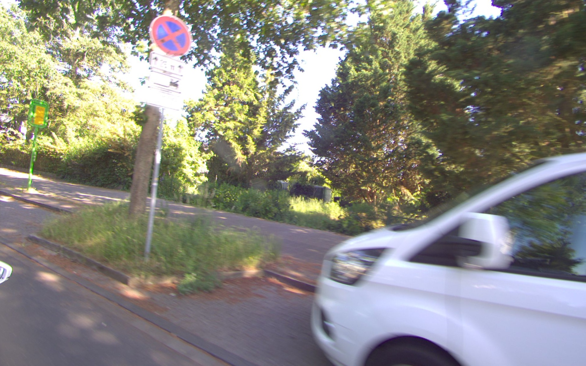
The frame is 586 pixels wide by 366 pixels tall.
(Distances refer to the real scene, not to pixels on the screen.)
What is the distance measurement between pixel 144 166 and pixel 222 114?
50.5ft

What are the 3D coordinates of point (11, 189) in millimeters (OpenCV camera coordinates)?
(-10546, -50, 11241)

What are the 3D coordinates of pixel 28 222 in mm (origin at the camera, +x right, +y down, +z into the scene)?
(-6236, 700, 7057)

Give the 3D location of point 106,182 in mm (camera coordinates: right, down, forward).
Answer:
(-10118, -463, 16203)

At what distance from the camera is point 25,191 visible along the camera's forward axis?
11.0 meters

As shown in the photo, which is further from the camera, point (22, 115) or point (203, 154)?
point (22, 115)

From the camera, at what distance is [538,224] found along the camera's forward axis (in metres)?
1.68

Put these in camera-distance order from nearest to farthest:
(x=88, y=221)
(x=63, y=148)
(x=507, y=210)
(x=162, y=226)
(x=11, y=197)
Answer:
(x=507, y=210), (x=88, y=221), (x=162, y=226), (x=11, y=197), (x=63, y=148)

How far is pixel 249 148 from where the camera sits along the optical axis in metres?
18.4

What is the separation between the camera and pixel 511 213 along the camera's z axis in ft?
5.67

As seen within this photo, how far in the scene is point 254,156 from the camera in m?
22.1

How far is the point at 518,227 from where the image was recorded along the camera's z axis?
168 cm

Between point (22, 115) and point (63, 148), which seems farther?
point (22, 115)

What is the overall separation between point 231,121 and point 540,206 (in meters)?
20.4

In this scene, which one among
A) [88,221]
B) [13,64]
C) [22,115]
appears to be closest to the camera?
[88,221]

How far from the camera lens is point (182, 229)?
6.41 m

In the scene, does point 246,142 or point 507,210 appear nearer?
point 507,210

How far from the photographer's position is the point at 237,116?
19.9 m

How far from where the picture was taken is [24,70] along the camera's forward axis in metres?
16.1

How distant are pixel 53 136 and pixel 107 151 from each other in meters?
10.9

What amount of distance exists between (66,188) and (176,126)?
683cm

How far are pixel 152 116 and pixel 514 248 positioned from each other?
6.05 meters

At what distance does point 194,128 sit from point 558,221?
812 inches
